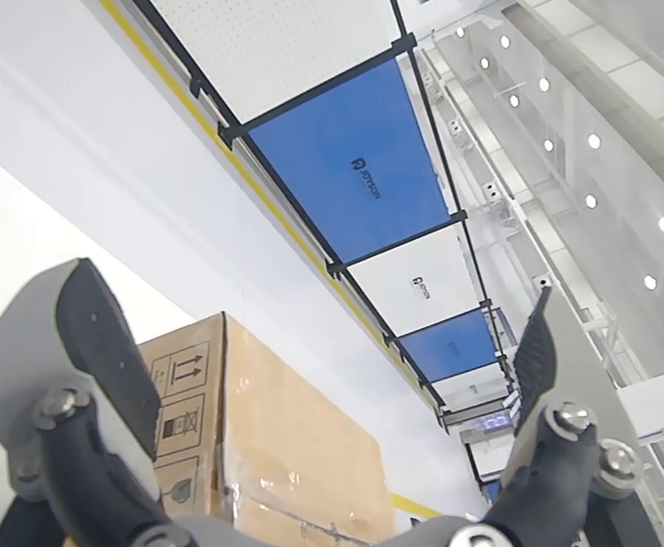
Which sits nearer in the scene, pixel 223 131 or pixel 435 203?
pixel 223 131

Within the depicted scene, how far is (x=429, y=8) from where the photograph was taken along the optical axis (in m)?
8.663

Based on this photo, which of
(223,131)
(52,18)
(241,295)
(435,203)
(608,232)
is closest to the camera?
(52,18)

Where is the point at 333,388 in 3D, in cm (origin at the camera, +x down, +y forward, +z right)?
(73.4, 278.2, 1.2)

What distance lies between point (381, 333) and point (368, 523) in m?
4.261

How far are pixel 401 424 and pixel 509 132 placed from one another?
7460 millimetres

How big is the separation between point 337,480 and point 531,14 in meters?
10.531

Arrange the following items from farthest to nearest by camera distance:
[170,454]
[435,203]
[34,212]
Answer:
1. [435,203]
2. [34,212]
3. [170,454]

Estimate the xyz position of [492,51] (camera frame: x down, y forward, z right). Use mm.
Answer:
(-4897, 9473, 3538)

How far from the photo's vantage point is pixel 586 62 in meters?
7.733

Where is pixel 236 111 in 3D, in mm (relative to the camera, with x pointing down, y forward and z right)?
(-911, 2417, -534)

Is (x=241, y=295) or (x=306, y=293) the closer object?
(x=241, y=295)

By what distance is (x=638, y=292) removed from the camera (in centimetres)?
794.8

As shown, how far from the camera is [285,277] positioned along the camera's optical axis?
268.1cm

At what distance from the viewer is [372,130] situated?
8.625 ft

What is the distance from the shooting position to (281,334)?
235.3 centimetres

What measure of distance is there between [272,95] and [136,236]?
49.46 inches

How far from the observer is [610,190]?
810.0 cm

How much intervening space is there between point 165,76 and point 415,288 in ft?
8.834

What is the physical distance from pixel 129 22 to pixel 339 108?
1140mm

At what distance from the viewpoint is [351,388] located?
312.9cm

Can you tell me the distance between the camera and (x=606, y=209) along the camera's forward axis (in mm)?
8563

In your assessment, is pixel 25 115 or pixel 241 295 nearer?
pixel 25 115
